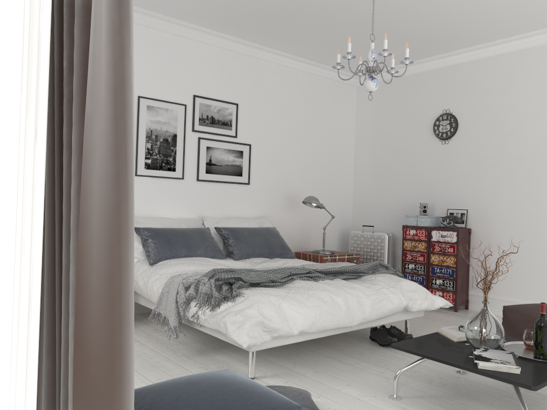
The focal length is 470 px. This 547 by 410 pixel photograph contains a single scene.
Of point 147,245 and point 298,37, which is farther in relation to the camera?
point 298,37

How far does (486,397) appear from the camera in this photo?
2843 mm

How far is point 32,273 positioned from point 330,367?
297 cm

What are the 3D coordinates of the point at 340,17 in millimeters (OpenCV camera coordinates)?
(667, -1882, 4749)

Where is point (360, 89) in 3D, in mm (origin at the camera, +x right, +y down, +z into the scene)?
(1258, -1666, 6825)

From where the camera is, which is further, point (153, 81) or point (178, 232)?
point (153, 81)

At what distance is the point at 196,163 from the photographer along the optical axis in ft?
17.2

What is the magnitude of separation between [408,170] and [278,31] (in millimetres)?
2443

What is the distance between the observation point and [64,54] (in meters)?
0.86

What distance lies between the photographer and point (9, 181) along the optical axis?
0.53 meters

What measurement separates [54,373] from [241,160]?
4.71 meters

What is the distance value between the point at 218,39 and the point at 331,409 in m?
4.17

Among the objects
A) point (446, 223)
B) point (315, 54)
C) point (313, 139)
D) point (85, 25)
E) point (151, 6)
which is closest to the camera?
point (85, 25)

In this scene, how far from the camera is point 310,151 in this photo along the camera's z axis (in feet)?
20.8

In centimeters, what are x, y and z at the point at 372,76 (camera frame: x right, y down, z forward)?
(72, -94, 345)

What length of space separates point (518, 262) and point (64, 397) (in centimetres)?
517

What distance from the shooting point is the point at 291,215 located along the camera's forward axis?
241 inches

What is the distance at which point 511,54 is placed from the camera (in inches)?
204

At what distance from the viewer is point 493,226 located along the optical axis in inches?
208

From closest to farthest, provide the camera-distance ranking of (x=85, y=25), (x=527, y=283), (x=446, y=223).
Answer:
(x=85, y=25) < (x=527, y=283) < (x=446, y=223)

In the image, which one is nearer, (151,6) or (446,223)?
(151,6)

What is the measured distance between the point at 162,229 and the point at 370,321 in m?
2.11

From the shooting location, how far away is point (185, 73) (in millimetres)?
5120
